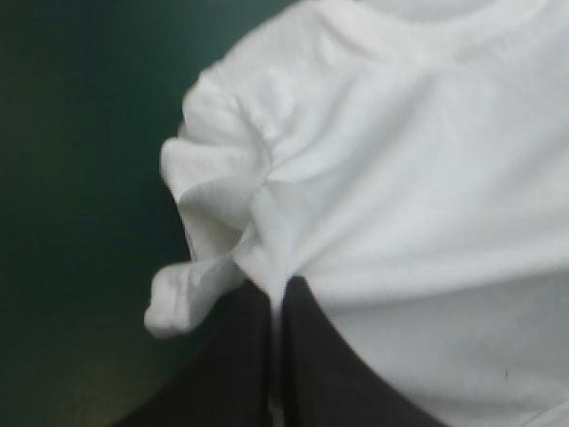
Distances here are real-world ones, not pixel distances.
The distance of the point at (260, 315) from the point at (120, 321) is about 25.7 cm.
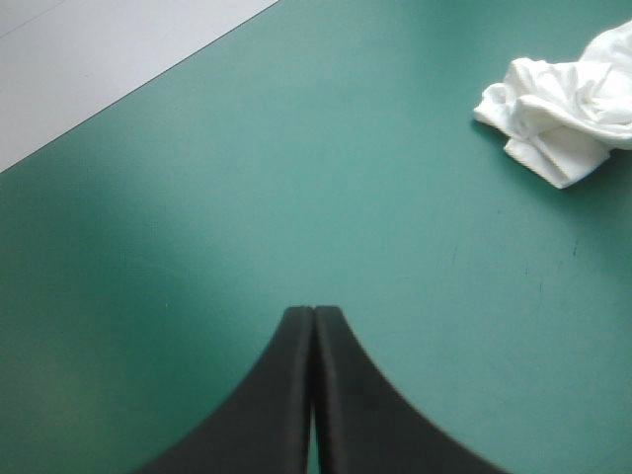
The distance of the point at (78, 380) from the point at (442, 311) is about 35.8 cm.
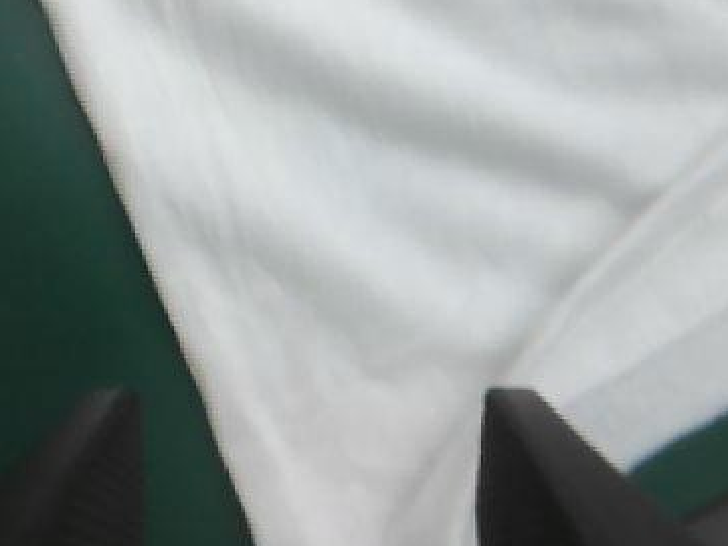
The distance of the point at (571, 41) from the point at (555, 286) is about 6.3 cm.
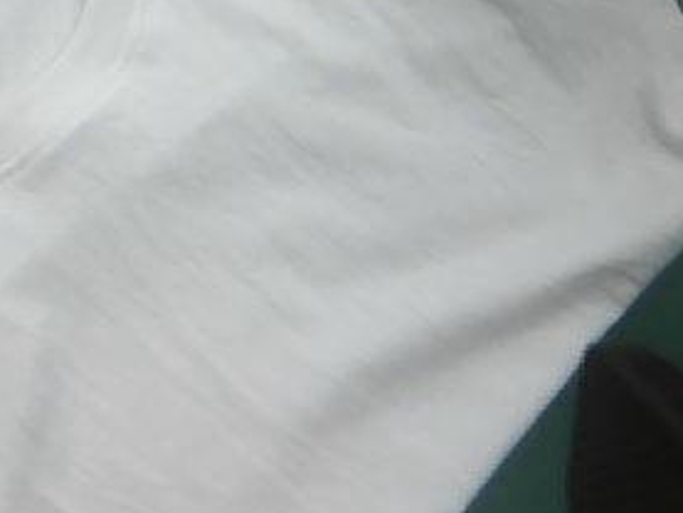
The distance of the point at (373, 201) from the point at (410, 398) is about 7.0 cm.
